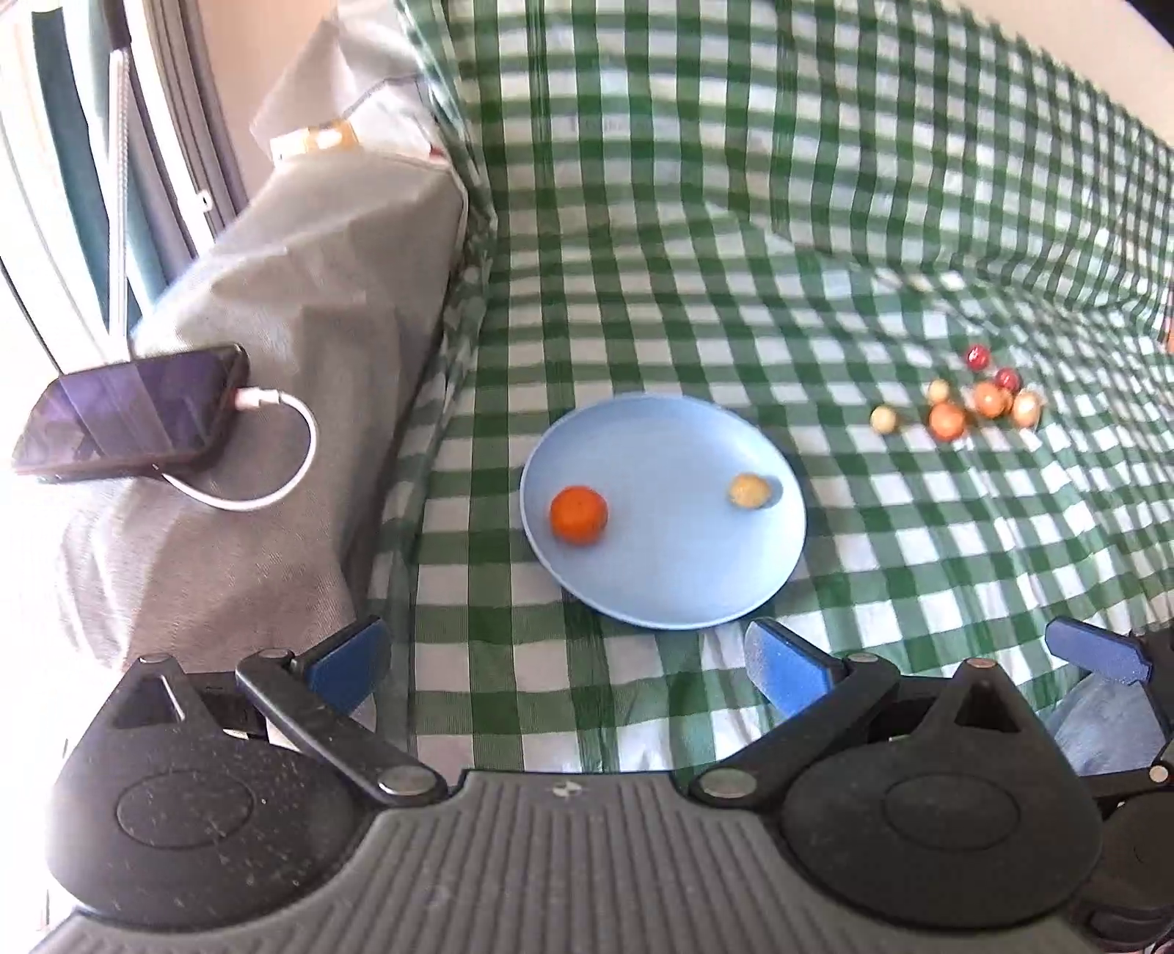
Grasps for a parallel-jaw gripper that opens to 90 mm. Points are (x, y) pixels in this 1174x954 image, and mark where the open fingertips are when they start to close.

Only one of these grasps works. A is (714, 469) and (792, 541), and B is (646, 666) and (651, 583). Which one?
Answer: B

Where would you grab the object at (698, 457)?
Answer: [[509, 514], [619, 518]]

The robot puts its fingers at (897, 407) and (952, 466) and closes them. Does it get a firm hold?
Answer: No

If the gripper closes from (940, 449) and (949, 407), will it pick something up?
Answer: Yes

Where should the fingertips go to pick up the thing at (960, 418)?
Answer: [[920, 397], [972, 454]]

